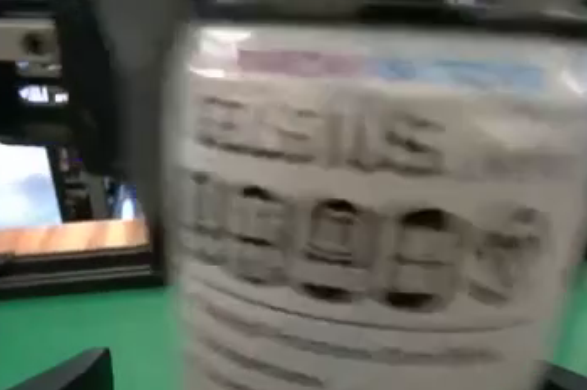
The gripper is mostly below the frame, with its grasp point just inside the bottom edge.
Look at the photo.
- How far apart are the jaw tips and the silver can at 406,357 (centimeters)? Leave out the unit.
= 4.6
